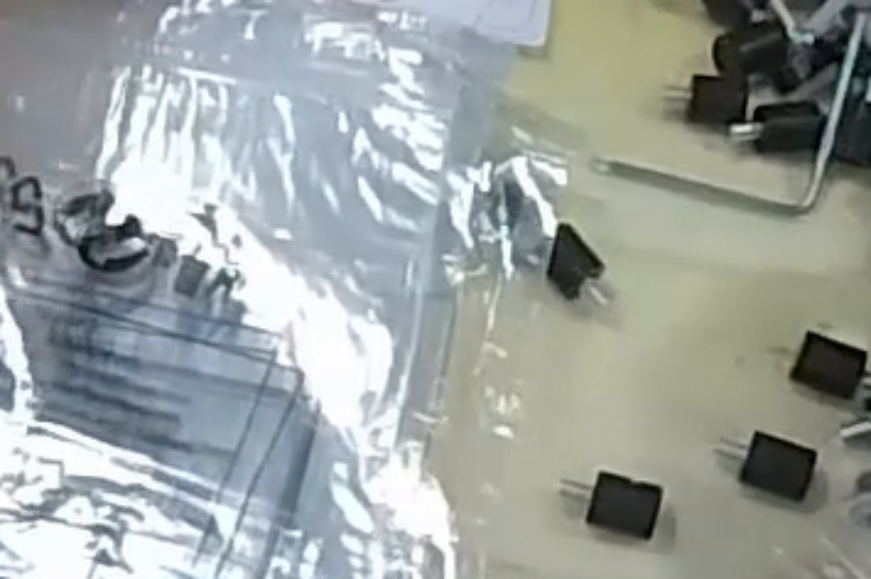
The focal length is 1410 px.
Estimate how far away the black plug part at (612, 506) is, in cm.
48.5
